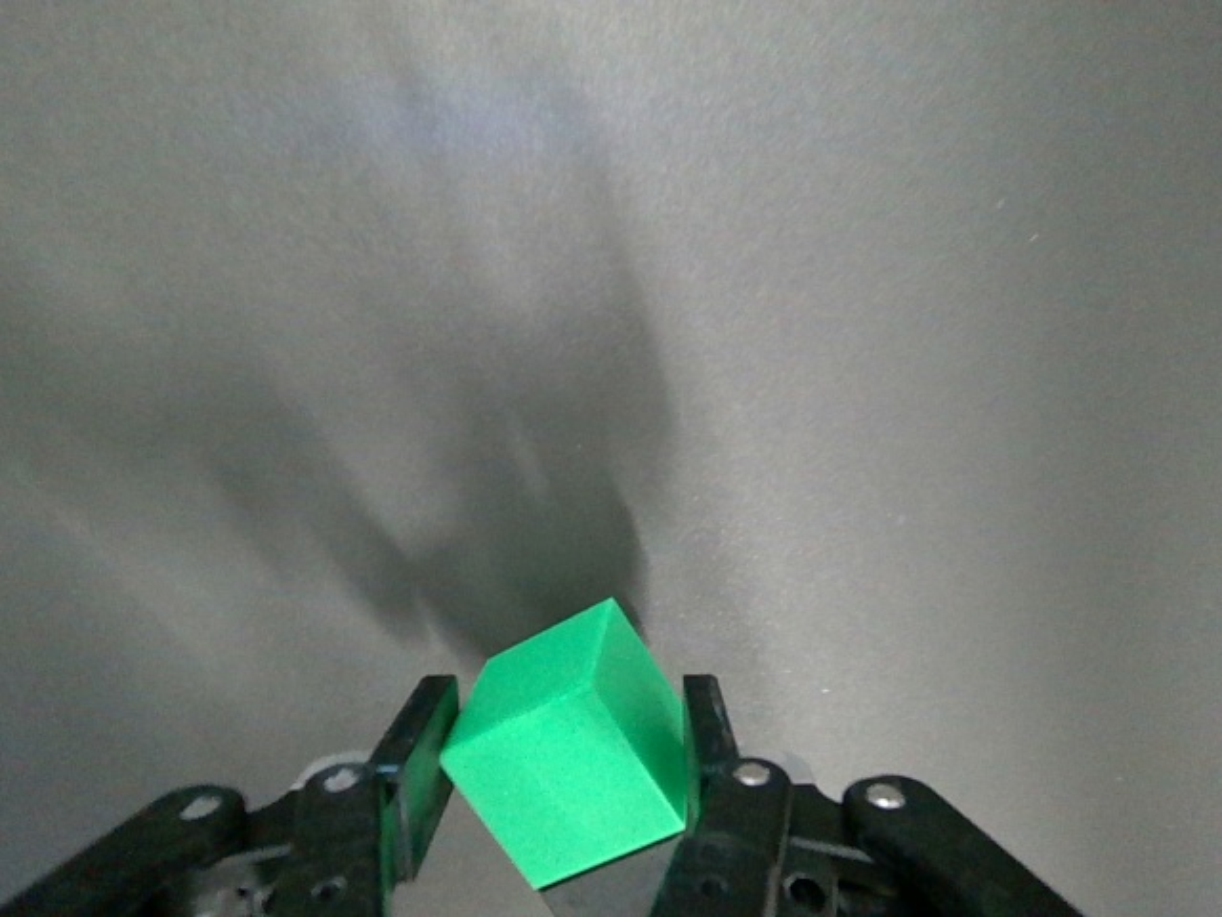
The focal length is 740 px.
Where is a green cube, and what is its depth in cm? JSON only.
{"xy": [568, 744], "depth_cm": 13.4}
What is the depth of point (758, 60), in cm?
14.6
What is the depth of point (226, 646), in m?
0.176
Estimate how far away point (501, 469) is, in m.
0.168
